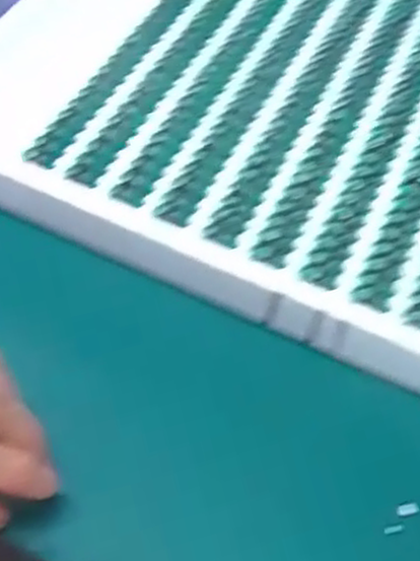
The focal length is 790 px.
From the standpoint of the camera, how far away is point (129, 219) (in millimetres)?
369

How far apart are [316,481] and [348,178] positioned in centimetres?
15.0

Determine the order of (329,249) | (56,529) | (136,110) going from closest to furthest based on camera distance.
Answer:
(56,529) → (329,249) → (136,110)

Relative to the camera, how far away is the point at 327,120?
422mm

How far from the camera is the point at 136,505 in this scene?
1.107 feet

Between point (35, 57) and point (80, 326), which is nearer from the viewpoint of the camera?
point (80, 326)

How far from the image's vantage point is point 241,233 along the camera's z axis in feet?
1.231

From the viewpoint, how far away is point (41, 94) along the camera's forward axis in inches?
16.32

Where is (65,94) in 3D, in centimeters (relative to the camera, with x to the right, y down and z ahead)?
(-7.8, -10.0, 42.2)

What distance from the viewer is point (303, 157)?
405 millimetres

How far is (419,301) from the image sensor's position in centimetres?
36.0

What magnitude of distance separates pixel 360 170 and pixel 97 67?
158 millimetres

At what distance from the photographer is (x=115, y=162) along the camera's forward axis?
0.397 m

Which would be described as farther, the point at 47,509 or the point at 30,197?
the point at 30,197

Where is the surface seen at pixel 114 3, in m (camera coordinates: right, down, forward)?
(-0.057, -0.165, 0.460)

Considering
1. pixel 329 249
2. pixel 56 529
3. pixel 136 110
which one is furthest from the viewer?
pixel 136 110

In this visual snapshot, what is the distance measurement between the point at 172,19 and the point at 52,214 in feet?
0.511

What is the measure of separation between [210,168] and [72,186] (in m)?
0.069

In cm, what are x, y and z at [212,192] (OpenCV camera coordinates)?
(0.1, -4.4, 39.0)

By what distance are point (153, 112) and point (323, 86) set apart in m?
0.098

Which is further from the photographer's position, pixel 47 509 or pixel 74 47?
pixel 74 47

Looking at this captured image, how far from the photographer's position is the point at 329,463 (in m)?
0.344

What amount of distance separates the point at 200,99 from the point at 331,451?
19.8 cm
